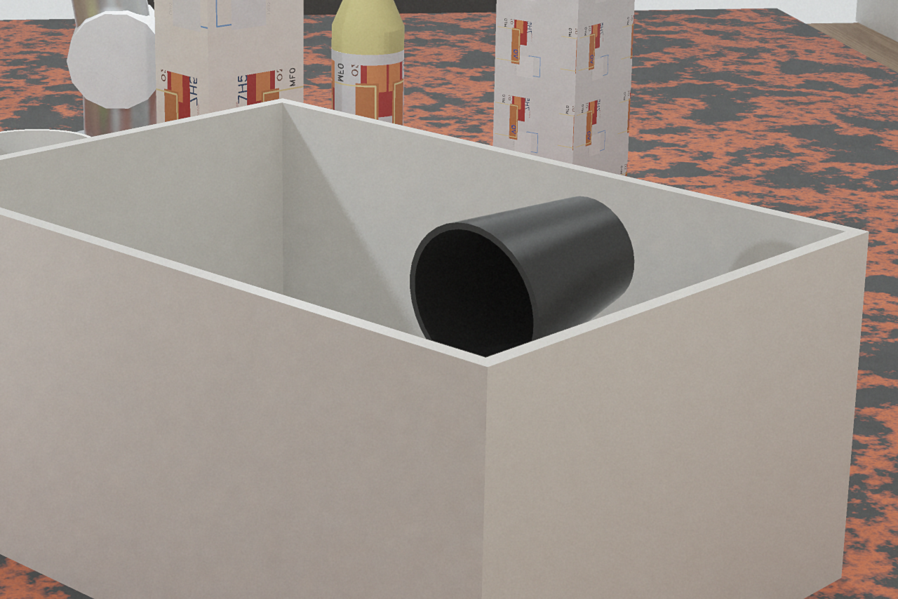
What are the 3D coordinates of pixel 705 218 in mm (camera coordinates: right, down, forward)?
(121, -38, 1030)

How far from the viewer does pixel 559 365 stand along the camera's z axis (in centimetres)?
82.7

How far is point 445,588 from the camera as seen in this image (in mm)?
834

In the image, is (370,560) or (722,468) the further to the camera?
(722,468)

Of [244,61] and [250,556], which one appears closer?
[250,556]

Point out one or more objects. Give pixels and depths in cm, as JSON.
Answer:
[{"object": "cup", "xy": [490, 292], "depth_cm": 98.2}]

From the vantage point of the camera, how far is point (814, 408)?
38.45 inches

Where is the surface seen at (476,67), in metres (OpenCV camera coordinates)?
(0.027, -0.230, 2.161)

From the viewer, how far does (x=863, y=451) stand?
1.19 m

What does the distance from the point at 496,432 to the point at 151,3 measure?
2103 mm

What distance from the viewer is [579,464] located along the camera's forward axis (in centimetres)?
85.0

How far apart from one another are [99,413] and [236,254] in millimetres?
263

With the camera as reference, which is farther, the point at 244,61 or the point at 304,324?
the point at 244,61

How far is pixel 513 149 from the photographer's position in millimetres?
1566

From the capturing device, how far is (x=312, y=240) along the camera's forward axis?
121.8 cm

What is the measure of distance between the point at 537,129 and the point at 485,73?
592 millimetres

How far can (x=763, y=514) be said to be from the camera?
0.96 m

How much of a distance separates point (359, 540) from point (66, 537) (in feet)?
0.64
